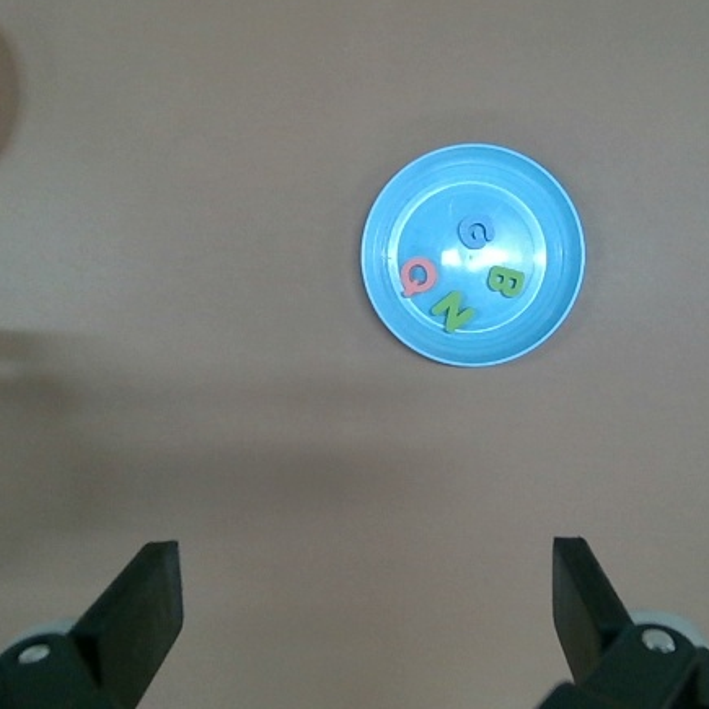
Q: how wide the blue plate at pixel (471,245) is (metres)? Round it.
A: roughly 0.20 m
